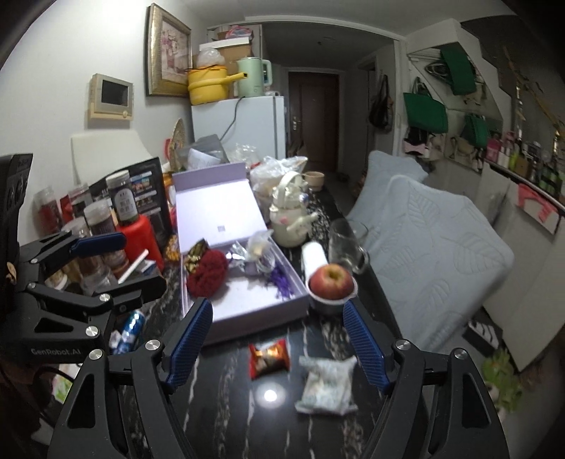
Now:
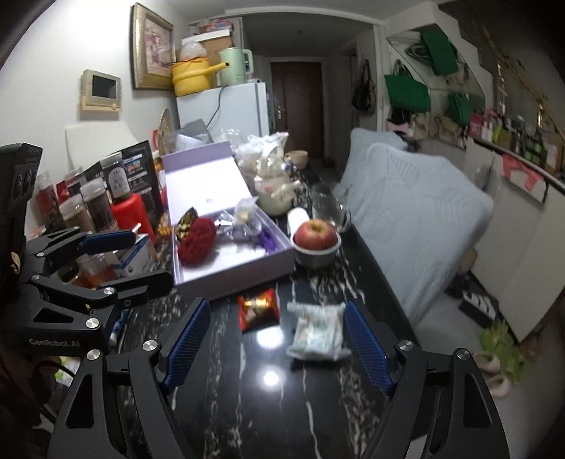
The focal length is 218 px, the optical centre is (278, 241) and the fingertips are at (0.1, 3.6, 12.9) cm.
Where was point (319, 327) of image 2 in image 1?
[329, 384]
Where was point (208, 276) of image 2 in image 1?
[219, 320]
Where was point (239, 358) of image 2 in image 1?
[248, 405]
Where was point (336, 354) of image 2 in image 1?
[343, 410]
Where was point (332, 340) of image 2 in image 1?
[341, 397]
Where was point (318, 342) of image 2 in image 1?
[327, 399]
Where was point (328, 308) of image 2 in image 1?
[340, 366]
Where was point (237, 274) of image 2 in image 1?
[249, 319]
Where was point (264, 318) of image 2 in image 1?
[275, 368]
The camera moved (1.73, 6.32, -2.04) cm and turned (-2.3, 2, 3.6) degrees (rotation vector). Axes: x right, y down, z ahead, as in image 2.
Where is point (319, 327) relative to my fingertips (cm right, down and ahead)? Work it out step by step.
Match in image 1: (329, 384)
Lens distortion: too large to triangulate
Depth by eye ≈ 27.0 cm
Right of the camera ≈ 5.5 cm
Down from the camera ≈ 11.5 cm
From the fingertips = (right, down, depth) − fingertips = (5.5, 11.5, 27.0) − (0.1, 3.6, 12.9) = (5.4, 7.9, 14.1) cm
Is that point where the fingertips would close? no
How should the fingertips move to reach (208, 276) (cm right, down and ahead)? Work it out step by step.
Match in image 1: (219, 320)
Lens distortion: too large to triangulate
Depth by eye ≈ 34.8 cm
Right of the camera ≈ -11.6 cm
Down from the camera ≈ 5.9 cm
From the fingertips = (right, down, depth) − fingertips = (-11.6, 5.9, 34.8) − (0.1, 3.6, 12.9) = (-11.7, 2.3, 21.9) cm
Is that point where the fingertips would close? no
